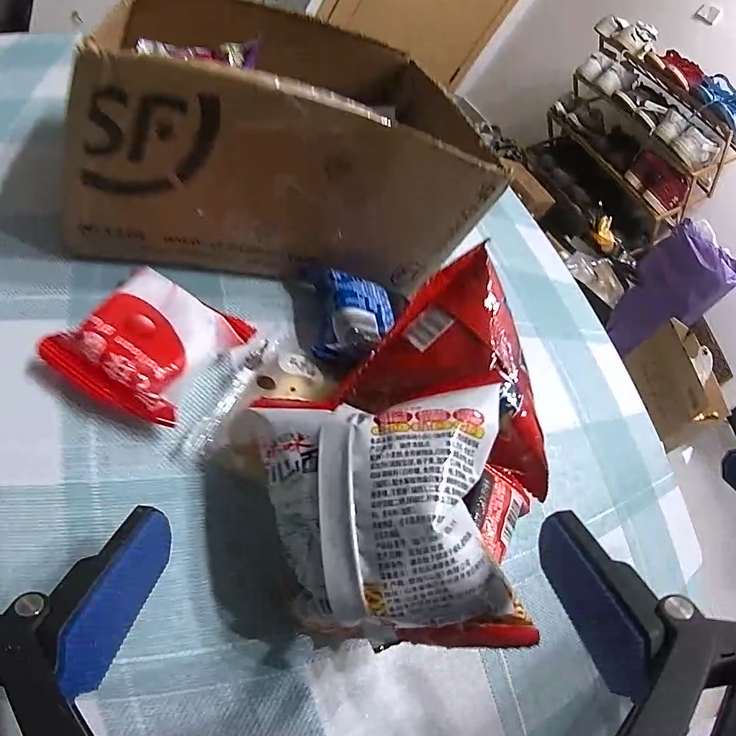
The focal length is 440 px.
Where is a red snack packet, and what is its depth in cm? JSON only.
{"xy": [151, 333], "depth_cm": 17.7}
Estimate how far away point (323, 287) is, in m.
0.253
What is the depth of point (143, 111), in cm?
14.7
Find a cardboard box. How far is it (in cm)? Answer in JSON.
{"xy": [200, 163], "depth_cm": 17.9}
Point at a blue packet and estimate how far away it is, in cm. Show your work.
Location: (356, 307)
Edge pixels: (324, 316), (393, 311)
Apparent size = √((393 − 324)² + (316 − 311)²) = 69 px
Physical size ≈ 3.8 cm
Distance from the camera = focal length × physical size ÷ apparent size = 440 × 3.8 ÷ 69 = 24.2 cm
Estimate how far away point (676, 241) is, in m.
1.292
